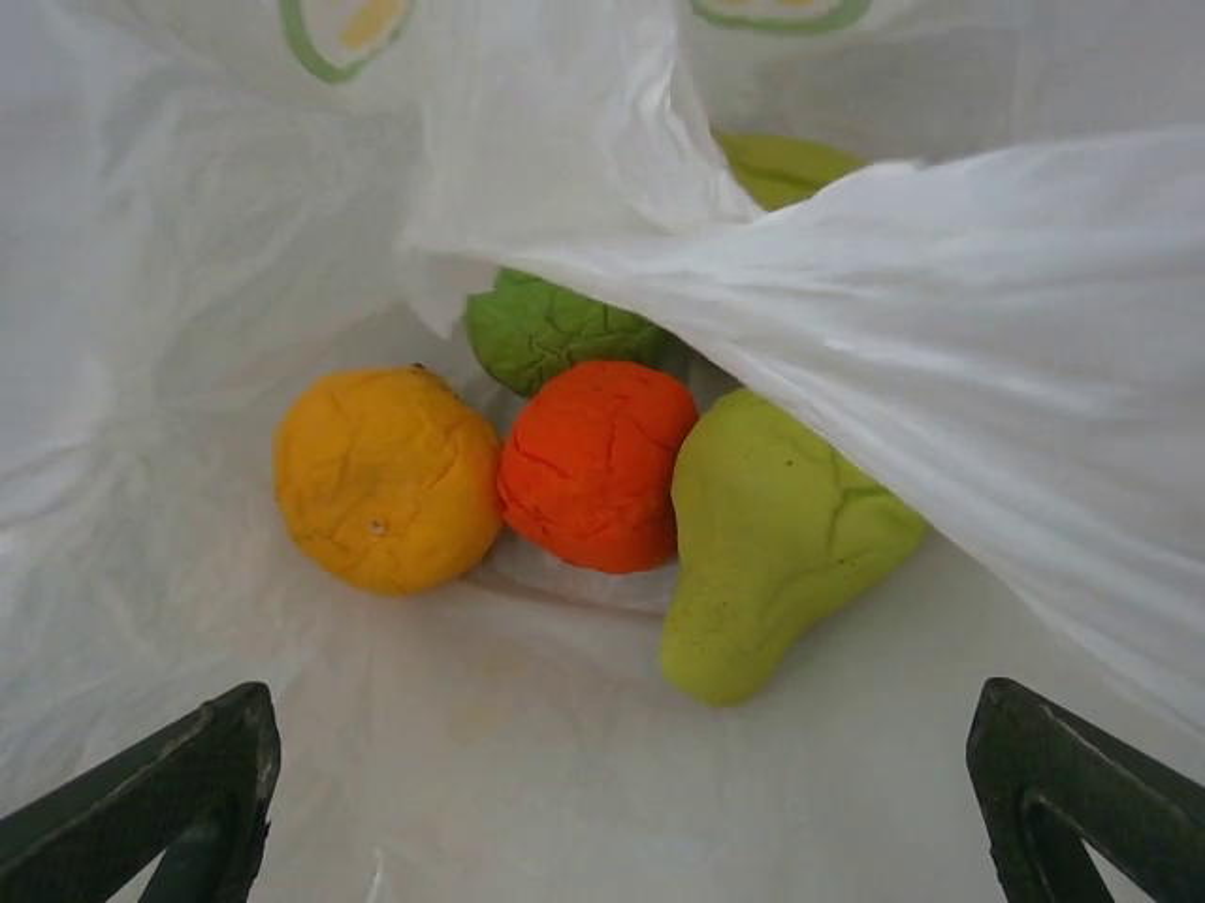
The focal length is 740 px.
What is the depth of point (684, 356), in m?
0.251
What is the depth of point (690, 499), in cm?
17.6
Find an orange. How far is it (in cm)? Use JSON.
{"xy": [386, 478], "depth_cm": 21.3}
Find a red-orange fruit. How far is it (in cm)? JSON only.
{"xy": [594, 467], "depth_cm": 20.1}
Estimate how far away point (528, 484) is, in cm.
20.7
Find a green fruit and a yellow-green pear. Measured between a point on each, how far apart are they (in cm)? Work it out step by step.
Green fruit: pixel (546, 330), depth ≈ 23.1 cm
Yellow-green pear: pixel (771, 535), depth ≈ 16.2 cm
Offset across the image ≈ 7.9 cm
Depth offset = 23.1 - 16.2 = 6.9 cm
Total distance = √(offset across the image² + depth offset²) = √(7.9² + 6.9²) = 10.5 cm
